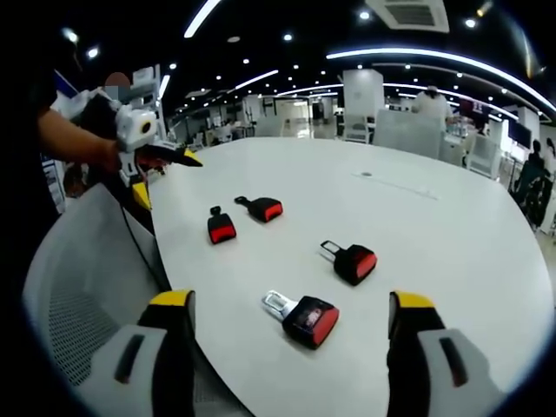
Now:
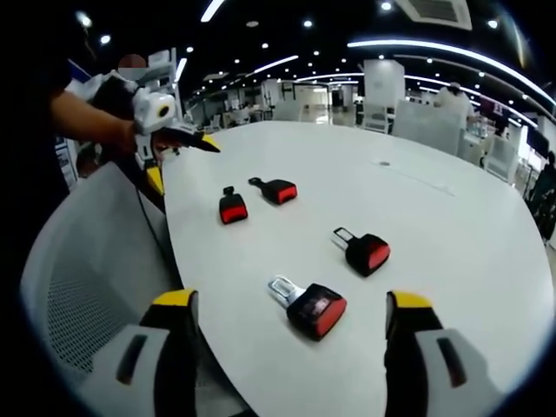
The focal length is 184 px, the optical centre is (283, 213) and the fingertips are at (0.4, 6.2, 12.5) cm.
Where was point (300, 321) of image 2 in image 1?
[295, 332]
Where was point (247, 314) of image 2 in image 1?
[243, 330]
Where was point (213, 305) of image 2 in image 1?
[209, 323]
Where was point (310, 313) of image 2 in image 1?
[304, 324]
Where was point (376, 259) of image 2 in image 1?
[364, 268]
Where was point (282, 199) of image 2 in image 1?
[269, 216]
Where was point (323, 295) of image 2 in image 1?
[316, 306]
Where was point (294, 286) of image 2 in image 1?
[287, 300]
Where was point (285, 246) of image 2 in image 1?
[274, 262]
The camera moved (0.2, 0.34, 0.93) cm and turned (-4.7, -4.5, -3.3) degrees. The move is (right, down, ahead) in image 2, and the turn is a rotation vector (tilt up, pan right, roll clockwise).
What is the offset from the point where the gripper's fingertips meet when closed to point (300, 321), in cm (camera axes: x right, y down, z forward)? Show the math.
Same point in image 1: (295, 332)
Lens distortion: too large to triangulate
Depth by eye ≈ 15.3 cm
Right of the camera ≈ 1.6 cm
Down from the camera ≈ 10.4 cm
Offset = (right, down, depth) - fingertips = (1.6, 10.4, 15.3) - (0.4, 6.2, 12.5) = (1.2, 4.2, 2.8) cm
Would the fingertips close on that exact spot? no
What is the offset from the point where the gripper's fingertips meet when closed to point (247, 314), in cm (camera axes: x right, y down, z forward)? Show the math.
Same point in image 1: (243, 330)
Lens distortion: too large to triangulate
Depth by eye ≈ 18.1 cm
Right of the camera ≈ -4.1 cm
Down from the camera ≈ 11.4 cm
Offset = (right, down, depth) - fingertips = (-4.1, 11.4, 18.1) - (0.4, 6.2, 12.5) = (-4.5, 5.2, 5.6) cm
Would the fingertips close on that exact spot? no
